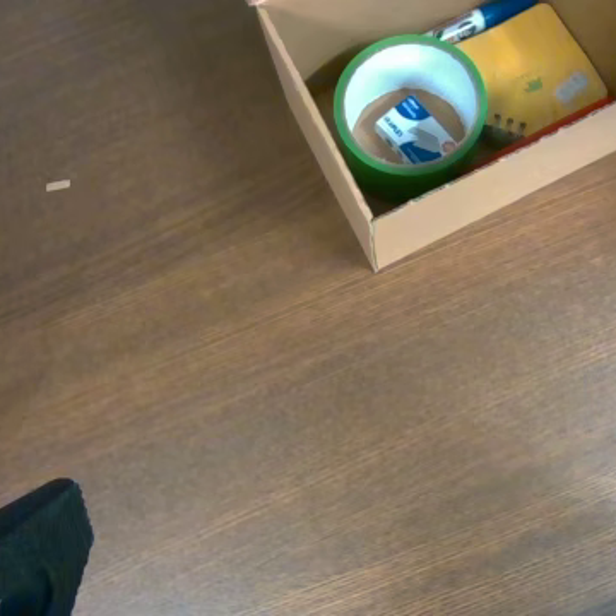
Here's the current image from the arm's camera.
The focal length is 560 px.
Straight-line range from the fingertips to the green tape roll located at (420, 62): 315 millimeters.
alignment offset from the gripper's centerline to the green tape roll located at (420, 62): 34 millimeters right / 58 millimeters up.
